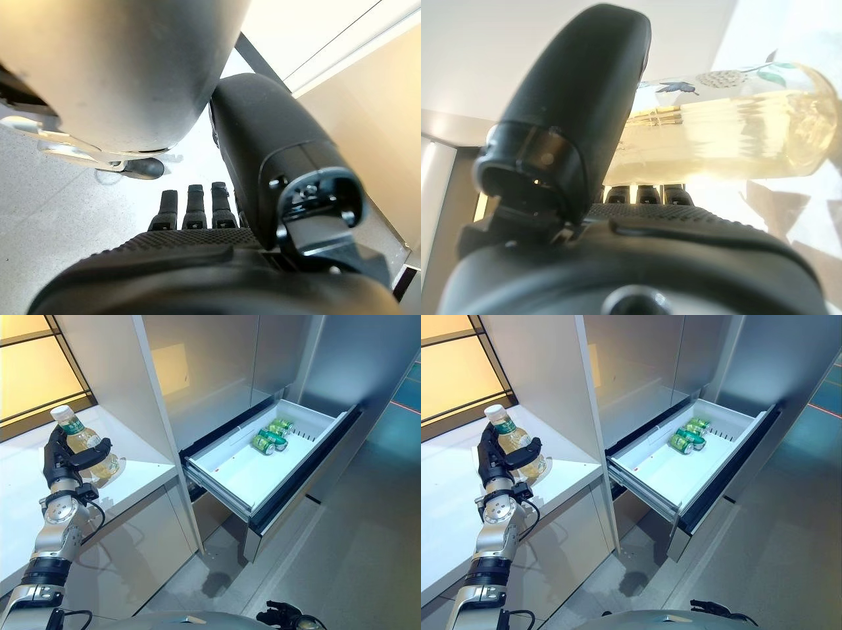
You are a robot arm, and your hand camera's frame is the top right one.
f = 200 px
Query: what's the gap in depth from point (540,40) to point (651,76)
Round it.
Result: 2 inches
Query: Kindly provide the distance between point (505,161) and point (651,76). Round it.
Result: 12 inches
